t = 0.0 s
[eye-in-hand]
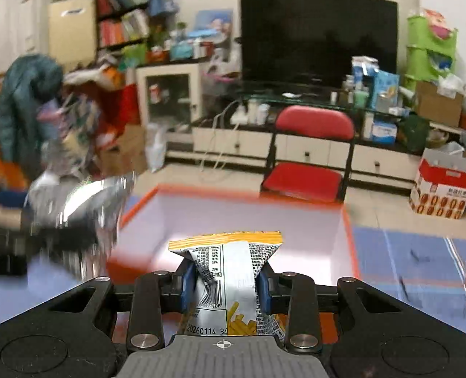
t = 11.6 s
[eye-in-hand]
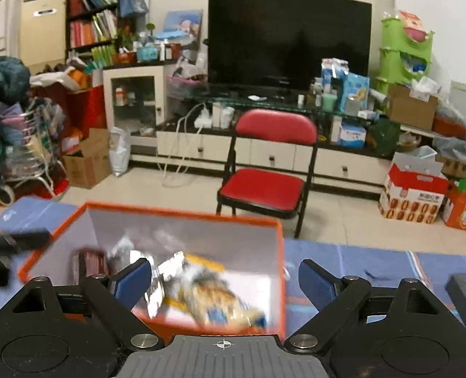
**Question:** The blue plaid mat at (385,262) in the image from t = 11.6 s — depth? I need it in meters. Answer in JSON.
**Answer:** {"estimate_m": 0.409}

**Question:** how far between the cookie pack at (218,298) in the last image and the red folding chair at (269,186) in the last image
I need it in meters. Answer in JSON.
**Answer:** {"estimate_m": 0.695}

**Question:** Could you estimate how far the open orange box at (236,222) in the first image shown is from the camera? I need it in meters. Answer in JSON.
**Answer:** {"estimate_m": 0.406}

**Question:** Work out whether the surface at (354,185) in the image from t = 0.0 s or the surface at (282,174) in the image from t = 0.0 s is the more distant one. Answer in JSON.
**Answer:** {"estimate": "surface at (354,185) in the image from t = 0.0 s"}

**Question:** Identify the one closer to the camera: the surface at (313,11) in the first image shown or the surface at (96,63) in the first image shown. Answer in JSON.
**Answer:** {"estimate": "surface at (313,11) in the first image shown"}

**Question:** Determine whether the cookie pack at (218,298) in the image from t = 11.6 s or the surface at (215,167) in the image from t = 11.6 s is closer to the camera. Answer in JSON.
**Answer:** {"estimate": "cookie pack at (218,298) in the image from t = 11.6 s"}

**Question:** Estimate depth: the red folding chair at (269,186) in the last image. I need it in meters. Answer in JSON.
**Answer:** {"estimate_m": 0.958}

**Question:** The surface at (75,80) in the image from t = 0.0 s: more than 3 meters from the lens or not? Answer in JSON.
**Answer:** {"estimate": false}

